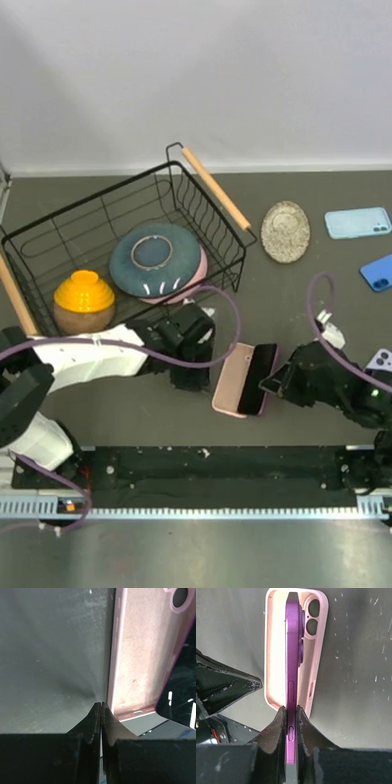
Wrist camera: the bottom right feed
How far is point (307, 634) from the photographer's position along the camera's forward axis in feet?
0.588

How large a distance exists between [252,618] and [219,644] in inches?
4.52

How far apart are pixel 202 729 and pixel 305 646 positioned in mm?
380

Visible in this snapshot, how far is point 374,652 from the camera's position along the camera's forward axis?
0.144m

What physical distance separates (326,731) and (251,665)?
14.8 cm

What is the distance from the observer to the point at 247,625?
0.800ft

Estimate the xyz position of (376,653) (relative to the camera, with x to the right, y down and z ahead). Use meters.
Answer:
(0.069, -0.027, 0.143)

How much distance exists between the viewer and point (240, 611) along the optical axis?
0.243m

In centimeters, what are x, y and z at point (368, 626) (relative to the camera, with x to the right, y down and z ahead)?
(6.1, -4.9, 14.1)

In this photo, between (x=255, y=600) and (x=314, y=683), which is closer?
(x=314, y=683)

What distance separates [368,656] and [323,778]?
13.8 cm

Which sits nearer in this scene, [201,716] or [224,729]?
[201,716]

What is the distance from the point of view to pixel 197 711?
198 millimetres

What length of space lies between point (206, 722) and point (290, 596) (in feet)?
1.439

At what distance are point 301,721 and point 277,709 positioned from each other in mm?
135

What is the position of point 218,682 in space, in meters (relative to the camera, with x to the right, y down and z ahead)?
(-0.092, -0.004, 0.210)

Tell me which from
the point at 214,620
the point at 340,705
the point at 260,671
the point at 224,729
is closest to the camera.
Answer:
the point at 340,705

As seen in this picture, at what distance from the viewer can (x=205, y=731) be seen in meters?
0.440

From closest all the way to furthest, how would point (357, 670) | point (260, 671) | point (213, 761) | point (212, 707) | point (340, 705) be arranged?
point (213, 761) < point (357, 670) < point (340, 705) < point (212, 707) < point (260, 671)

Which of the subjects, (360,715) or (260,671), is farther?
(260,671)

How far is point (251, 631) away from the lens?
24.2 centimetres

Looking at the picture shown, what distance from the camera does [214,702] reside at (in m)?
0.215

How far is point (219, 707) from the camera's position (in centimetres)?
21.7
